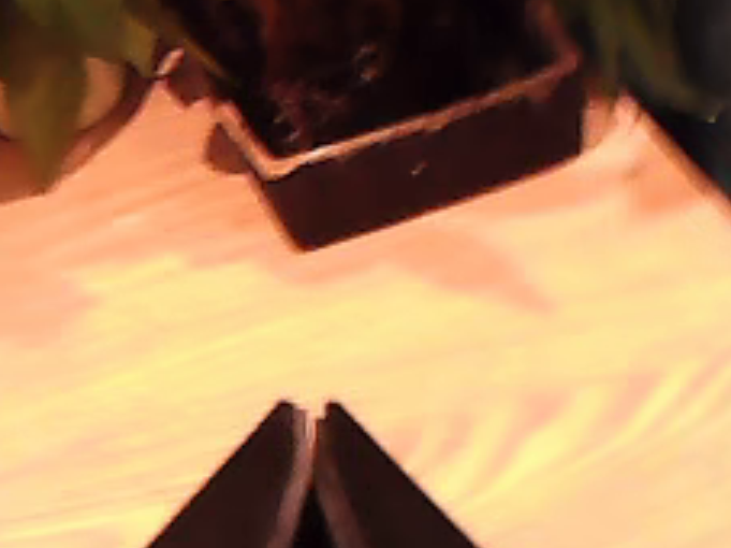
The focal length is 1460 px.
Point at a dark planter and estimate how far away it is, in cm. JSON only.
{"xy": [355, 185], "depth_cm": 50.3}
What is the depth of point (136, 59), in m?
0.576
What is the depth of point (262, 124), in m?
0.546
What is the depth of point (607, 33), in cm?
53.6
